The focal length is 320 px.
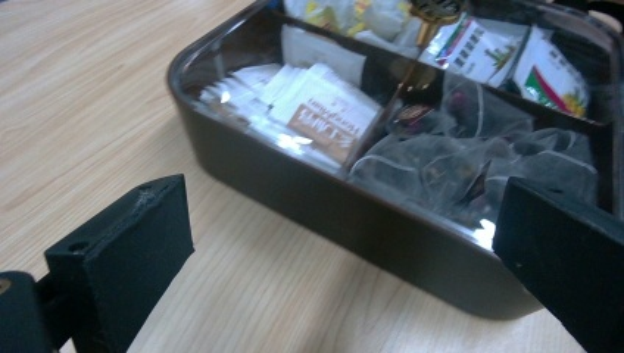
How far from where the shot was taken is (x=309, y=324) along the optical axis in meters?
0.167

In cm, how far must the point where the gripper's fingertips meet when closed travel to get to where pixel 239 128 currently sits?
7.3

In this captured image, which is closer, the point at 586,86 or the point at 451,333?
the point at 451,333

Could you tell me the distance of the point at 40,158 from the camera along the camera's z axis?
0.732ft

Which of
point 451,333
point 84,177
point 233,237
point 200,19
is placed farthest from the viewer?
point 200,19

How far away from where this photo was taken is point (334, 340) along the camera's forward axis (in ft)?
0.536

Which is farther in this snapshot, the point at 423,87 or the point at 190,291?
the point at 423,87

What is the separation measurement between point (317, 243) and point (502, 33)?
0.256m

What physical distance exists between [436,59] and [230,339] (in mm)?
219

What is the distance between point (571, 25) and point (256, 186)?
0.282 metres

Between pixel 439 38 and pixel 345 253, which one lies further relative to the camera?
pixel 439 38

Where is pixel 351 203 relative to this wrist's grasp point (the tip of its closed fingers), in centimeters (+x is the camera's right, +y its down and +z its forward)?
(0.9, 0.5, 3.9)

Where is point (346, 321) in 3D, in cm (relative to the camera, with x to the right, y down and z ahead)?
(1.8, 7.7, 16.9)

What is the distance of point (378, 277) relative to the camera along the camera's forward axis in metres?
0.184

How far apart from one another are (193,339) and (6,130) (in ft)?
0.717

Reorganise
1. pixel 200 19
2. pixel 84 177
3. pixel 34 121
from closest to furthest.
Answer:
pixel 84 177
pixel 34 121
pixel 200 19

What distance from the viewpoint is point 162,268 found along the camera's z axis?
0.075m

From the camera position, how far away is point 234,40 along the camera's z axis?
232 mm

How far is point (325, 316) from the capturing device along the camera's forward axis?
17.0cm

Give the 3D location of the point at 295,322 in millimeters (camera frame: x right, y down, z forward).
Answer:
(-9, 77, 167)

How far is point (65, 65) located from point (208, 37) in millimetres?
171

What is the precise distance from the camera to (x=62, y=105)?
0.837 ft

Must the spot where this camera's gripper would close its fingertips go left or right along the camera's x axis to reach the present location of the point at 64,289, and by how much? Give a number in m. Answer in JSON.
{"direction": "left", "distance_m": 0.053}

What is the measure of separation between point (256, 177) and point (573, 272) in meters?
0.147

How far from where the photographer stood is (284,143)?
0.194 metres

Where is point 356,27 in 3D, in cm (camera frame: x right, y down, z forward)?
(3.6, -12.0, 25.4)

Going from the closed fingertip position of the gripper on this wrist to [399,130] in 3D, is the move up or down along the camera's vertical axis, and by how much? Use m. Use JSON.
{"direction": "up", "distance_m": 0.036}
